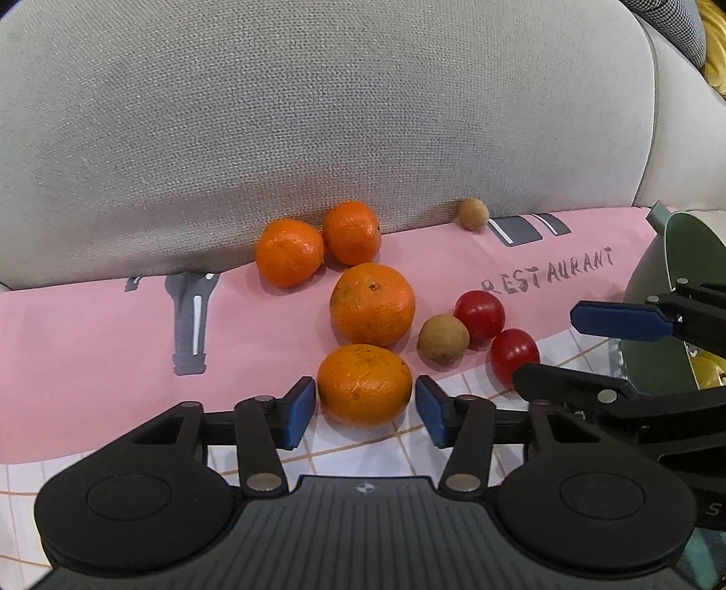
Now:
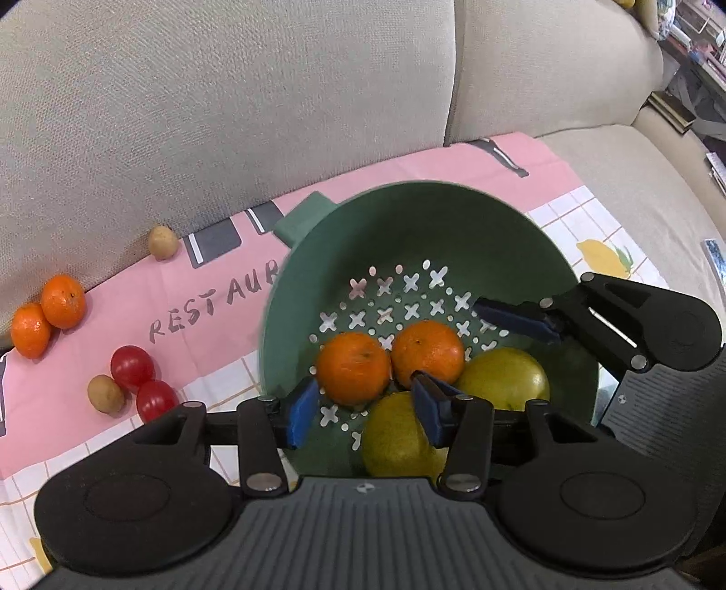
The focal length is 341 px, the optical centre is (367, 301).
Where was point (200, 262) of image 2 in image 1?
[510, 243]
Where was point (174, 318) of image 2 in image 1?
[506, 281]
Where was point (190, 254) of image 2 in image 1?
[496, 234]
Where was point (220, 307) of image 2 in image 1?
[543, 283]
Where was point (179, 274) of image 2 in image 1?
[496, 247]
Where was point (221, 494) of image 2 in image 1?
on the gripper
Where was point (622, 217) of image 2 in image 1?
out of view
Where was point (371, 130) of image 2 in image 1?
[607, 179]
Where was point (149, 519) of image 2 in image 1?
on the gripper
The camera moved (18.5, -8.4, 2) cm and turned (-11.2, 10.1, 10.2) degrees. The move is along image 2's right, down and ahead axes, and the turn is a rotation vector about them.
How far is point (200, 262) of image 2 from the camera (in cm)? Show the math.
Same point in image 1: (510, 243)
Lens distortion: too large to triangulate
Estimated depth ≈ 23.7 cm
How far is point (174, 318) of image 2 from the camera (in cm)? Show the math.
Same point in image 1: (506, 281)
Lens distortion: too large to triangulate
Estimated depth ≈ 21.2 cm
